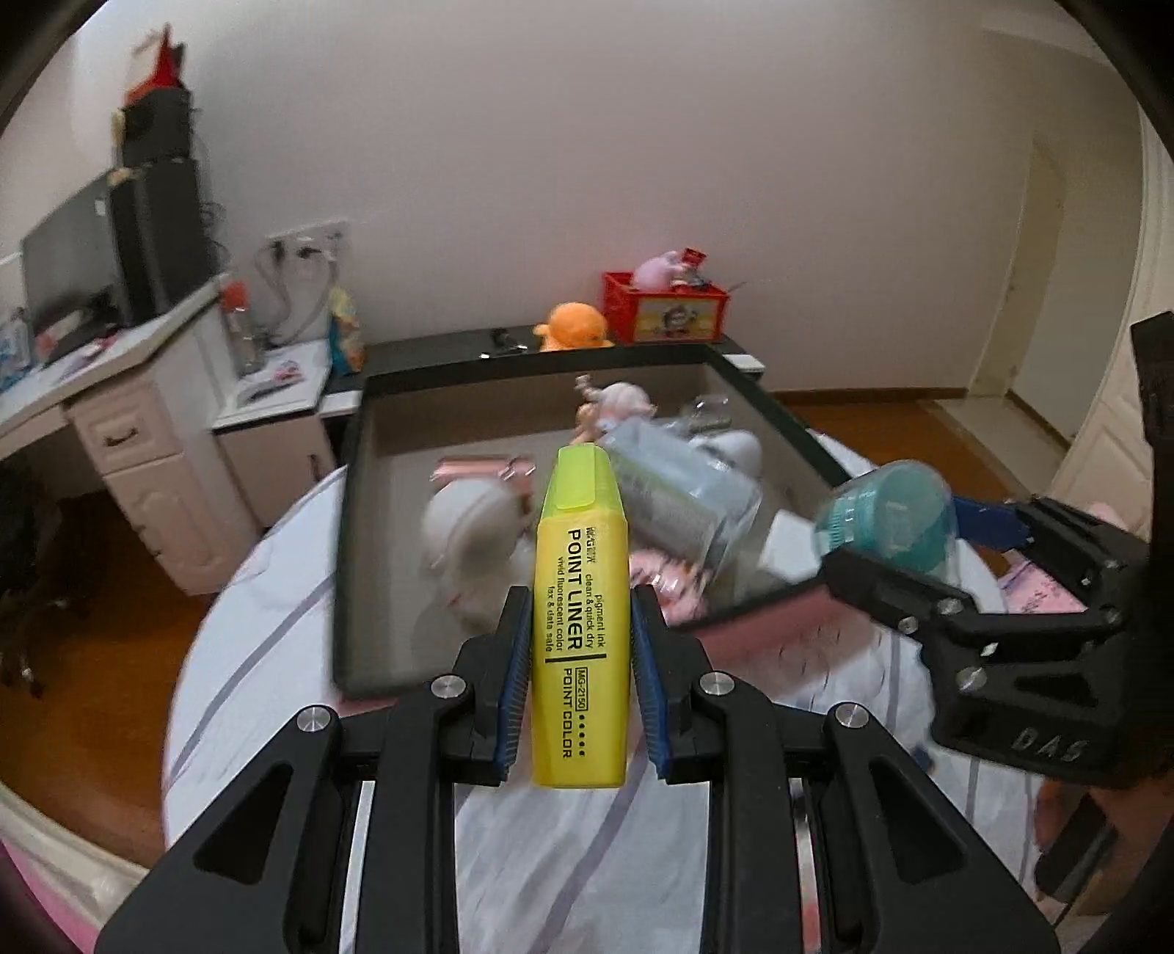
What's the actual width across the yellow highlighter? A rough figure will do. Tell me briefly. Answer: I'd put it at 24 mm.
Camera-to-yellow highlighter range? A rough figure will do. Tell me briefly. Answer: Approximately 103 mm.
depth from camera for the dark-rimmed open box
A rough figure will do. Tell me briefly. Answer: Around 229 mm.
